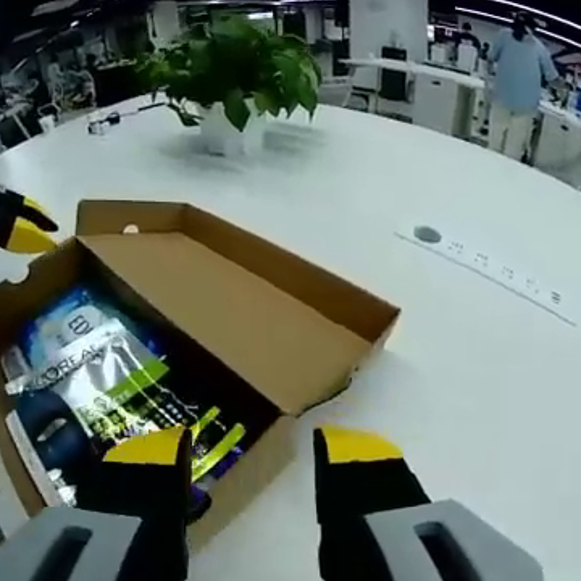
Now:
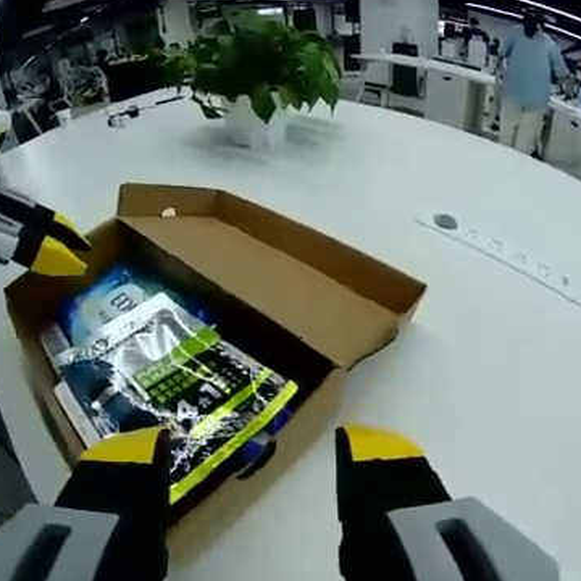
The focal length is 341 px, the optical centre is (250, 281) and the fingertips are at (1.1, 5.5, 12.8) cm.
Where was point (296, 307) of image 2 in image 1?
[249, 340]
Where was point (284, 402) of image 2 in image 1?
[233, 444]
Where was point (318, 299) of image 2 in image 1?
[279, 325]
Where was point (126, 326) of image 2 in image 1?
[78, 354]
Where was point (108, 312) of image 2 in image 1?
[66, 335]
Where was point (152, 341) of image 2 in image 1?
[102, 371]
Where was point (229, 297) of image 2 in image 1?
[177, 331]
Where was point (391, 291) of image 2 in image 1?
[362, 316]
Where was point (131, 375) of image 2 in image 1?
[77, 407]
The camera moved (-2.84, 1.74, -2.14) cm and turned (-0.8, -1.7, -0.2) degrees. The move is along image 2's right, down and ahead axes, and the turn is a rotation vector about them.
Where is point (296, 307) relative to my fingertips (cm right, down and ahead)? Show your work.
In image 1: (249, 340)
Lens distortion: small
Without the rotation = (249, 340) rotated by (0.8, 1.7, 0.2) degrees = (259, 335)
Shift in x = 259 − 296 = -37 px
Pixels from centre = 259 − 250 = 9 px
Depth = (focal length × move right − pixels from centre × move ahead) ÷ shift = (341 × (-2.84) − 9 × (-2.14)) ÷ (-37) = (-968.44 − (-19.26)) ÷ (-37) = -949.18 ÷ (-37) = 25.7 cm
Right of the camera = (x − centre x) × depth ÷ focal length = (296 − 250) × 25.7 ÷ 341 = 3.5 cm
Down from the camera = (y − centre y) × depth ÷ focal length = (307 − 281) × 25.7 ÷ 341 = 2.0 cm
Offset = (right, down, depth) − fingertips = (3.5, 2.0, 25.7) − (1.1, 5.5, 12.8) = (2.4, -3.5, 12.9) cm
Between the fingers? no
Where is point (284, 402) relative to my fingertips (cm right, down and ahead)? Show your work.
In image 1: (233, 444)
Lens distortion: too large to triangulate
Depth ≈ 21.1 cm
Right of the camera ≈ 2.2 cm
Down from the camera ≈ 7.9 cm
Offset = (right, down, depth) − fingertips = (2.2, 7.9, 21.1) − (1.1, 5.5, 12.8) = (1.1, 2.4, 8.3) cm
Between the fingers? no
